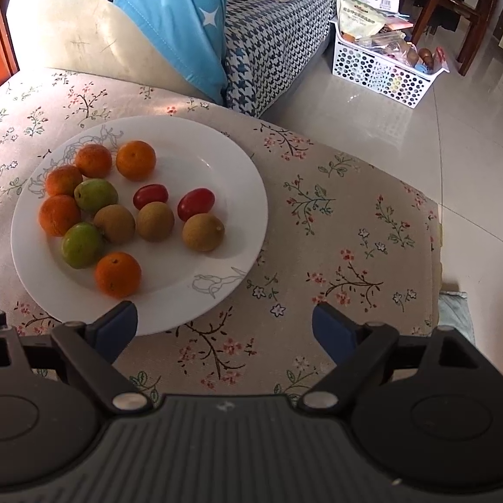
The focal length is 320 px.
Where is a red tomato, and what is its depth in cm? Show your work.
Location: (196, 202)
Edge pixels: (177, 210), (214, 195)
Size in pixels = √((214 - 177)² + (210 - 195)²) = 40 px
True size ≈ 3.0 cm
Distance = focal length · true size / size in pixels = 320 · 3.0 / 40 = 24.0 cm
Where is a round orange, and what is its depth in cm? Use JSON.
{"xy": [119, 272], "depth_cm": 19.5}
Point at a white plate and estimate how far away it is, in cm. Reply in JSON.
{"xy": [184, 282], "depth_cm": 21.4}
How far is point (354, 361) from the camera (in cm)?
6.9
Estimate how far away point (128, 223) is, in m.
0.221
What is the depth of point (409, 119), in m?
0.961
